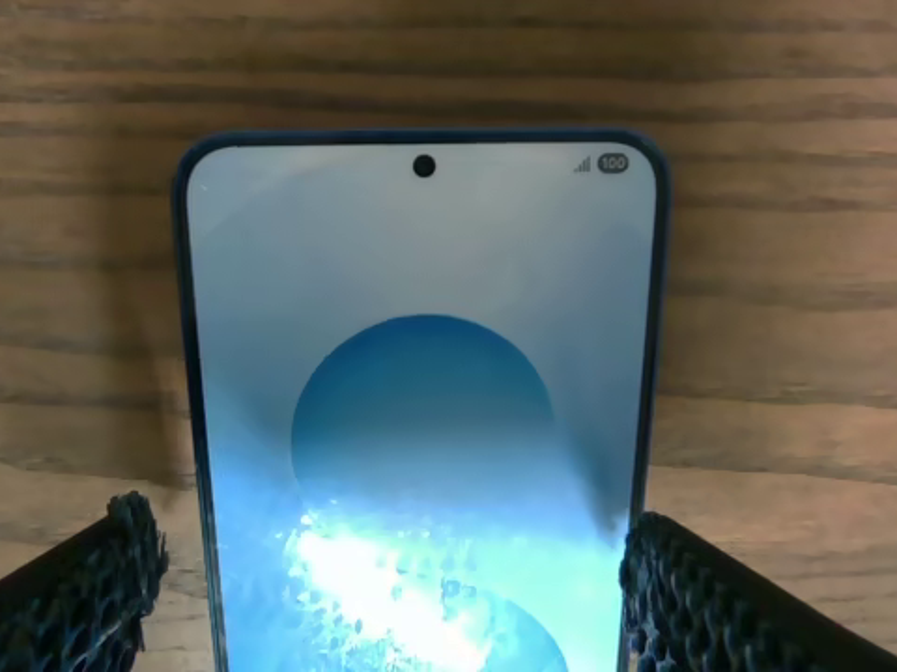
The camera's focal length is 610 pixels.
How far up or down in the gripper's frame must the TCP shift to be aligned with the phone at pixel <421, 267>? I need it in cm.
It's 4.0 cm up in the gripper's frame.

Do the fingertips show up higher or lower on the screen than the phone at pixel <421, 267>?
In the frame, the fingertips appear lower than the phone at pixel <421, 267>.

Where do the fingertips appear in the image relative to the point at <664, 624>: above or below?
The fingertips appear above the point at <664, 624> in the image.

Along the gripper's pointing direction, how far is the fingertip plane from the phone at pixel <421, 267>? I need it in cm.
Around 1.8 cm to go.

